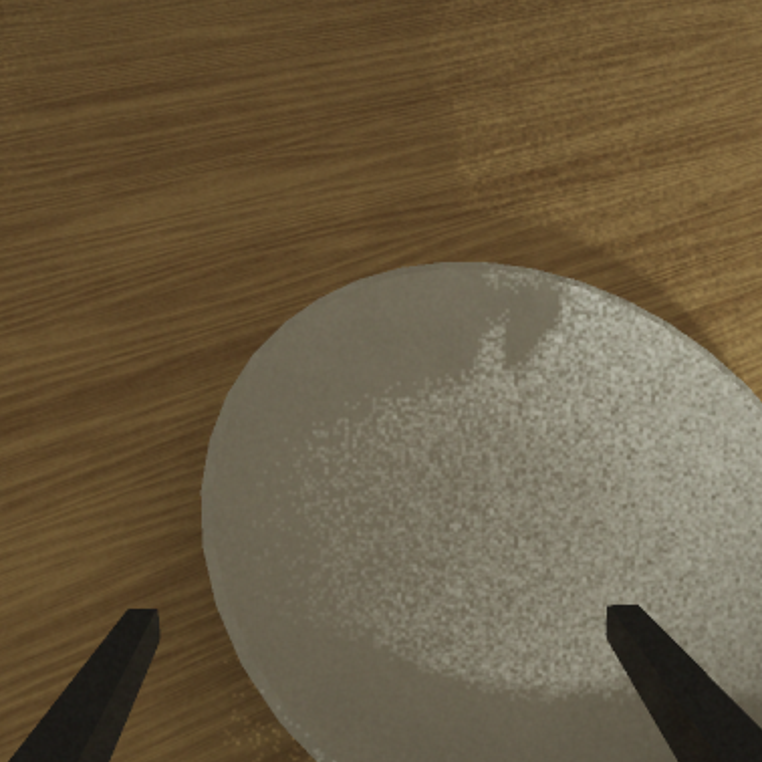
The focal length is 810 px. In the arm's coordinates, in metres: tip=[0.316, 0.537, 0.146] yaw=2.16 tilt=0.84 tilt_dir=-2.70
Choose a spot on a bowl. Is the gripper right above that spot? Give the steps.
Bowl: at (502, 531)
Where the gripper would land if it went straight down: (339, 699)
Error right in the image ≈ 0.055 m
Error up in the image ≈ 0.057 m
Image right, in the arm's axes = (cos(yaw), sin(yaw)) = (cos(2.16), sin(2.16)) = (-0.556, 0.831)
Image up, in the arm's axes = (-sin(yaw), cos(yaw)) = (-0.831, -0.556)
Move = error right × image right + error up × image up = 0.055 × (-0.556, 0.831) + 0.057 × (-0.831, -0.556) = (-0.078, 0.014) m
New position = tip + move = (0.316, 0.537) + (-0.078, 0.014) = (0.238, 0.551) m
Distance to move = √((-0.078)² + 0.014²) = 0.079 m
Lined up (within 0.02 m)? 0.079 ≥ 0.02, so no
